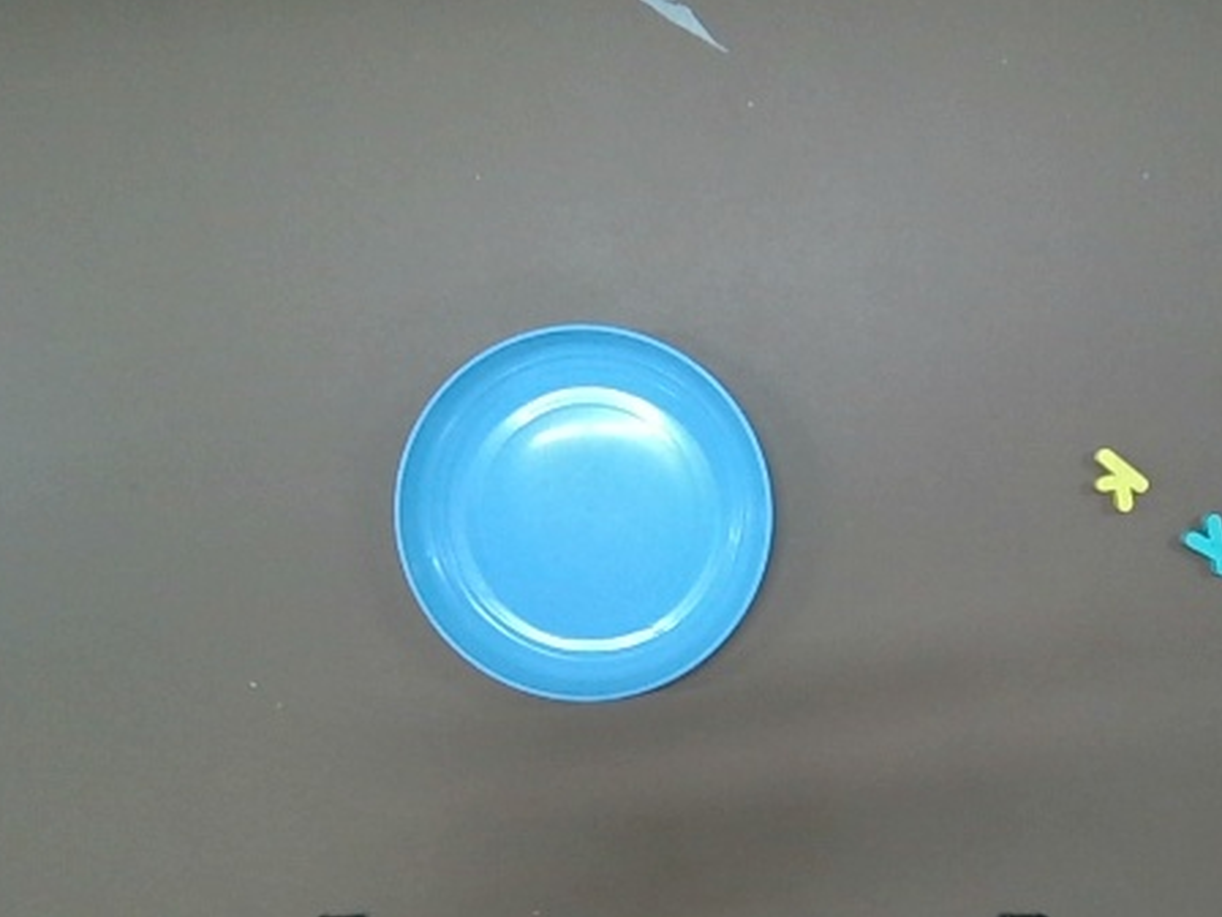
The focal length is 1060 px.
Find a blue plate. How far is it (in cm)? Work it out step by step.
Position in the image: (586, 480)
Opposite edges: (398, 514), (771, 514)
Span in pixels = 771 − 398 = 373 px
Actual span ≈ 19.5 cm
Distance = focal length × actual span / span in pixels = 1060 × 19.5 / 373 = 55.4 cm
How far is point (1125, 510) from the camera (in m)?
0.580
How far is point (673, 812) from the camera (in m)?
0.590
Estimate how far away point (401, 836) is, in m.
0.589
